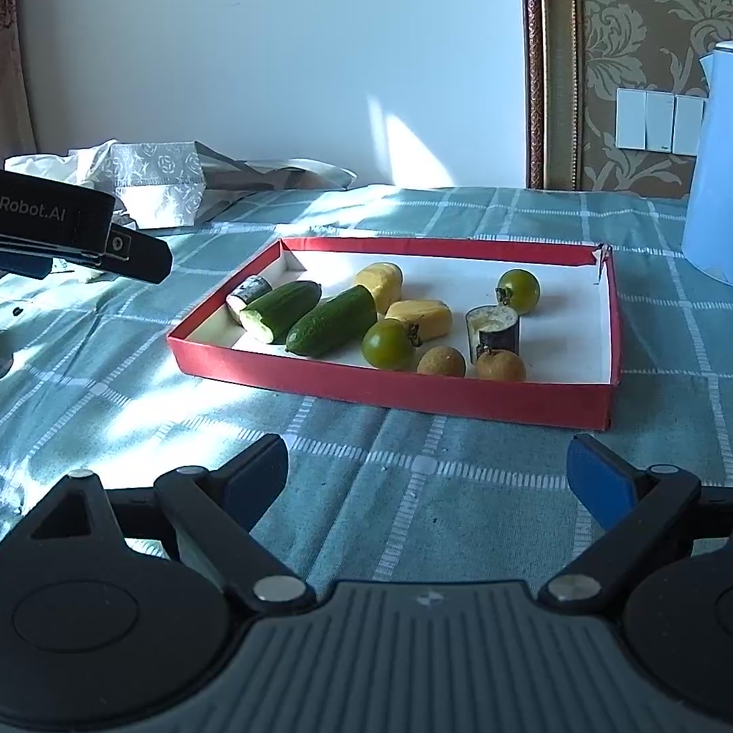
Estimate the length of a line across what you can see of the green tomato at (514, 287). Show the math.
True size: about 3.5 cm
Edges: (499, 278), (538, 301)
Size in pixels = sqrt((538 - 499)^2 + (301 - 278)^2) = 45 px
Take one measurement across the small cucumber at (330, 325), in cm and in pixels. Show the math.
True size: about 3.3 cm
Edges: (319, 306), (343, 345)
Size in pixels = sqrt((343 - 319)^2 + (345 - 306)^2) = 46 px
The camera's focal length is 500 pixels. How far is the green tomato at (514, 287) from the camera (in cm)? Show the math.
Depth = focal length * true size / size in pixels = 500 * 3.5 / 45 = 38.9 cm
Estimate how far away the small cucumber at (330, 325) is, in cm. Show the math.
Depth = focal length * true size / size in pixels = 500 * 3.3 / 46 = 35.9 cm
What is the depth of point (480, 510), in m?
0.245
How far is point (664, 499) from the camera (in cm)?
7.7
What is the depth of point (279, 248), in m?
0.486
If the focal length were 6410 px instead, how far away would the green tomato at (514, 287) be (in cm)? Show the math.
Depth = focal length * true size / size in pixels = 6410 * 3.5 / 45 = 498.6 cm
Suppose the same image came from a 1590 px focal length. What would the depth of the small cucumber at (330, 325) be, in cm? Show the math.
Depth = focal length * true size / size in pixels = 1590 * 3.3 / 46 = 114.1 cm
